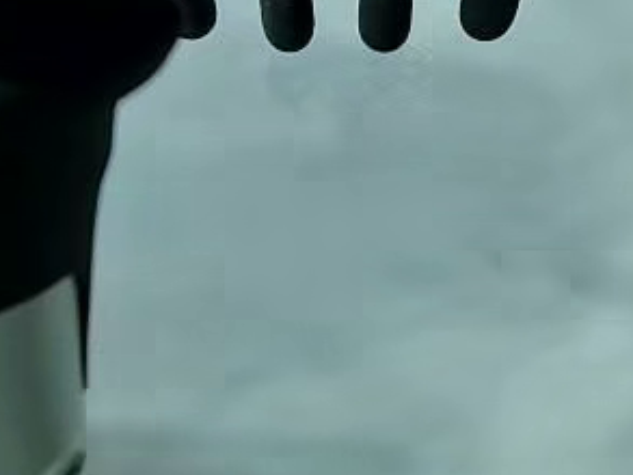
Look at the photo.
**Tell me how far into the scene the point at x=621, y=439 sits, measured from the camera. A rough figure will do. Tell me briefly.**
Its depth is about 0.45m.

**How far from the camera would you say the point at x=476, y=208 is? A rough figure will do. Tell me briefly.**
Depth: 0.31m.

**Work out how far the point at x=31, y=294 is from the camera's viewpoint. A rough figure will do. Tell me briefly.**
It's roughly 0.07m from the lens.

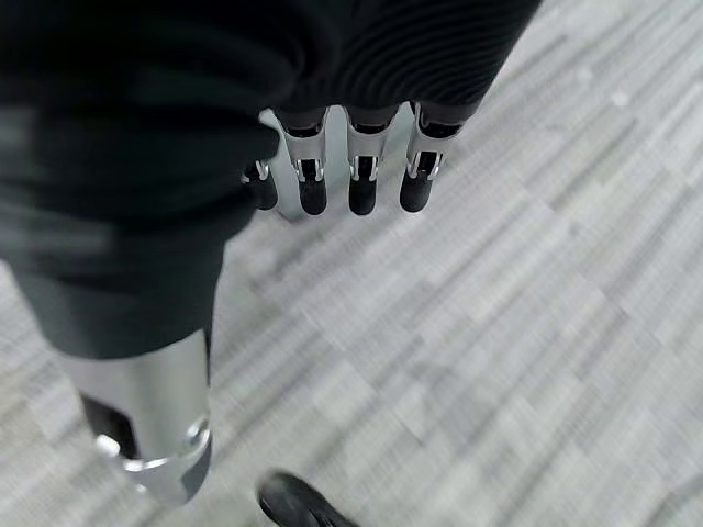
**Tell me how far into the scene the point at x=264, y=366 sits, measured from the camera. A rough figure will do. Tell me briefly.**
Its depth is about 0.64m.

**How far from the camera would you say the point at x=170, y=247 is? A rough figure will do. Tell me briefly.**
Depth: 0.05m.

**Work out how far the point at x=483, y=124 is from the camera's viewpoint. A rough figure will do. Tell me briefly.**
It's roughly 0.84m from the lens.

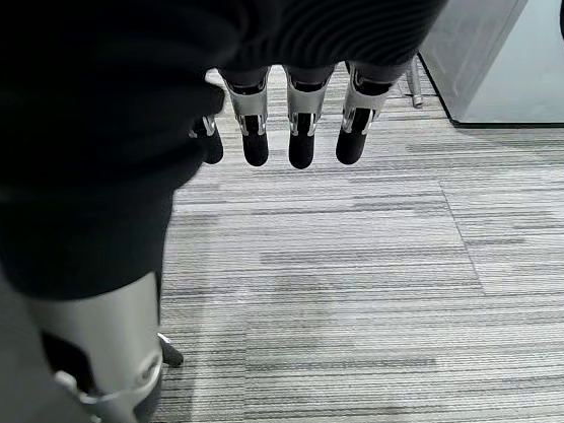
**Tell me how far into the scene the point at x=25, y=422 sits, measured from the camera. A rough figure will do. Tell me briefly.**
Its depth is about 0.16m.

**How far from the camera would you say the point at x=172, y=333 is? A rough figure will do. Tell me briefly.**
Depth: 0.58m.

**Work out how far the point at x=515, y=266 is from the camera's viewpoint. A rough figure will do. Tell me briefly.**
It's roughly 0.66m from the lens.

